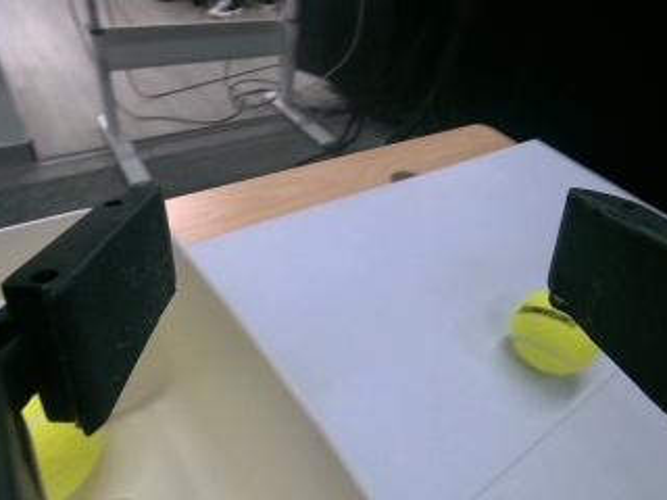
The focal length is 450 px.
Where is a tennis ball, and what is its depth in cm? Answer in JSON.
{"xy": [553, 346], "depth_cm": 33.2}
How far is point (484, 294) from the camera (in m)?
0.423
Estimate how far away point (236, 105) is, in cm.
215.1
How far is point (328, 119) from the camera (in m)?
2.147
